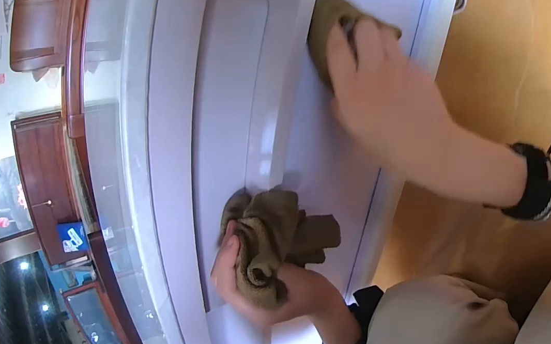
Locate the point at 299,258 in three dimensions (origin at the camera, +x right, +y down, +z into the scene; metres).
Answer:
(0.018, 0.070, 0.255)

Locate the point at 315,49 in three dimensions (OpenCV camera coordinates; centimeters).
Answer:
(2.5, -8.7, 21.5)

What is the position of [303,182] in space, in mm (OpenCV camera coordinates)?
(26, 9, 293)

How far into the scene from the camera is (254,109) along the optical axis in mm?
249

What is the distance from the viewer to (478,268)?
0.476 metres

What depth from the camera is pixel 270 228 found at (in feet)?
0.777

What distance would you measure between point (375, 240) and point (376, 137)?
0.878ft

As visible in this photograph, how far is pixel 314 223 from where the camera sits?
263 millimetres

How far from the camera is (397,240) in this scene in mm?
620

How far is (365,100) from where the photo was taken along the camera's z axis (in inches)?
8.19

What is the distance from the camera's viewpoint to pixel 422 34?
1.007ft

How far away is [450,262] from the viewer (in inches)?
20.52

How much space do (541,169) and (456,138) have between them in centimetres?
8.0

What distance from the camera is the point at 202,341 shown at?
0.958 feet
